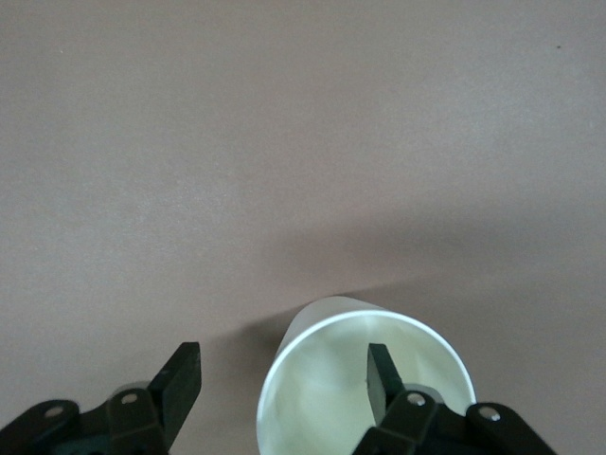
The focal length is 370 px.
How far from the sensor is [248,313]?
20.7 centimetres

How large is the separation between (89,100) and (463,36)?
0.22 metres

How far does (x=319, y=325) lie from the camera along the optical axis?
5.06 inches

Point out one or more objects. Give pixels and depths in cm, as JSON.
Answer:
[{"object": "bench", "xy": [284, 142], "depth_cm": 20.7}]

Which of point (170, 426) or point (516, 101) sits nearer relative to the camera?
point (170, 426)

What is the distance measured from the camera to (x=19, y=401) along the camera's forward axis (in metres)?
0.20

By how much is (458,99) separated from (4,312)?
0.28 meters

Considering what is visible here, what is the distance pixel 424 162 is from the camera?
0.693 ft

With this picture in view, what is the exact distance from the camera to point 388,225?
211 millimetres

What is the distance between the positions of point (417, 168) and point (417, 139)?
0.054 feet

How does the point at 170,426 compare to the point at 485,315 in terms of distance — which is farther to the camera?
the point at 485,315

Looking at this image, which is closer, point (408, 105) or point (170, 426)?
point (170, 426)

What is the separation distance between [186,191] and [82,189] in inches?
2.24

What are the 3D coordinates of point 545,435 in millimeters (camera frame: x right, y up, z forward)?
(142, -121, 216)

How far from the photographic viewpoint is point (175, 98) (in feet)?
0.67

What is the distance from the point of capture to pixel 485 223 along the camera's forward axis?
0.700 ft

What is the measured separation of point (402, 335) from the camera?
0.18 m

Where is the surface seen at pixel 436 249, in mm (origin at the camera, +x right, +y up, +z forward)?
(76, -10, 212)
